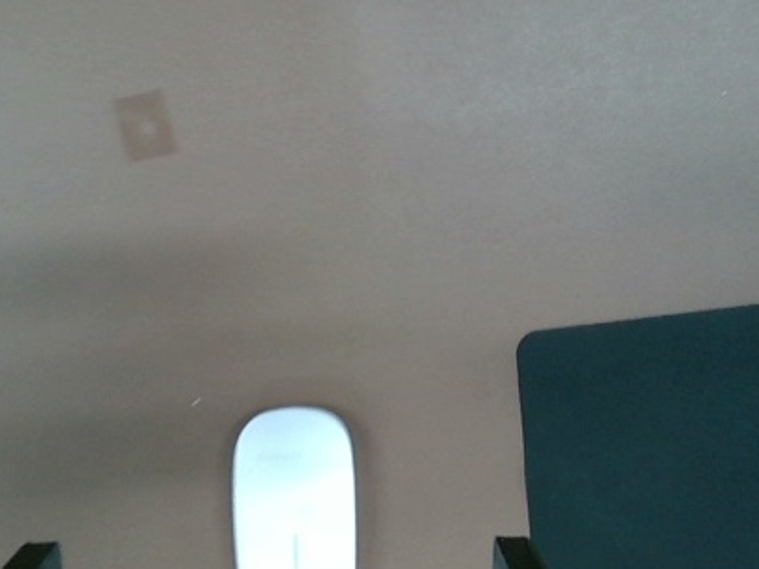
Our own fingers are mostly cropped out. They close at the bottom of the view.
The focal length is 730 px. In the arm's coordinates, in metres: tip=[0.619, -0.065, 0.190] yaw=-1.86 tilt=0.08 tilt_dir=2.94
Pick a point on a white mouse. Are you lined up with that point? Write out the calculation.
White mouse: at (294, 457)
Going straight down, the gripper lands at: (303, 337)
Gap right in the picture ≈ -0.006 m
Gap up in the picture ≈ -0.058 m
Picture right, in the arm's axes = (cos(yaw), sin(yaw)) = (cos(-1.86), sin(-1.86)) = (-0.285, -0.958)
Picture up, in the arm's axes = (-sin(yaw), cos(yaw)) = (0.958, -0.285)
Move = gap right × picture right + gap up × picture up = -0.006 × (-0.285, -0.958) + (-0.058) × (0.958, -0.285) = (-0.054, 0.022) m
Goal = tip + move = (0.619, -0.065) + (-0.054, 0.022) = (0.565, -0.043) m
Length of the move = √((-0.054)² + 0.022²) = 0.058 m
Lined up (within 0.02 m)? 0.058 ≥ 0.02, so no
